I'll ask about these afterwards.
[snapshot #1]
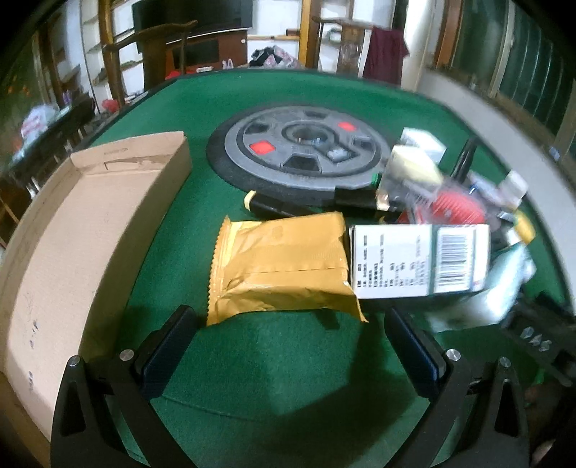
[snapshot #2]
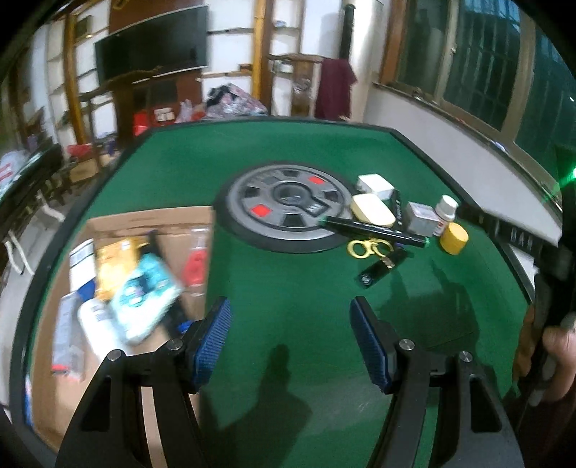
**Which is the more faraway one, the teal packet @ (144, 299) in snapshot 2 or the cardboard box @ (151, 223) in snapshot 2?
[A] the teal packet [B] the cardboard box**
[B]

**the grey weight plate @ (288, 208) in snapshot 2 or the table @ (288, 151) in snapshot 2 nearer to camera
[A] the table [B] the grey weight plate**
[B]

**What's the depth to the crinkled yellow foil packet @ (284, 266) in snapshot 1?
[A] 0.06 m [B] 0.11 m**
[B]

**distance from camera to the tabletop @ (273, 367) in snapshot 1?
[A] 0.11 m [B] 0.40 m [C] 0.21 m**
[A]

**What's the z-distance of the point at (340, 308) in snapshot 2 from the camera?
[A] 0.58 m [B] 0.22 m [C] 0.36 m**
[B]

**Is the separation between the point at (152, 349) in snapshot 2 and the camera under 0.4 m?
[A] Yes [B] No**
[A]

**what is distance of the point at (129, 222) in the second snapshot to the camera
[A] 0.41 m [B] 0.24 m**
[B]

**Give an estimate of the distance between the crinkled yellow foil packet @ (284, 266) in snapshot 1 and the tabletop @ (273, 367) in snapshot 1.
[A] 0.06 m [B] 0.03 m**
[A]

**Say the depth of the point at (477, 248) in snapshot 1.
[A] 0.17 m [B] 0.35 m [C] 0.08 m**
[C]

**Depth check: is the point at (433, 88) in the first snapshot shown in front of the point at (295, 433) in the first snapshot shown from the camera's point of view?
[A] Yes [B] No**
[B]

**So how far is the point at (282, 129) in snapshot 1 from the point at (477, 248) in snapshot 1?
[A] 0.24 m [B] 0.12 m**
[A]

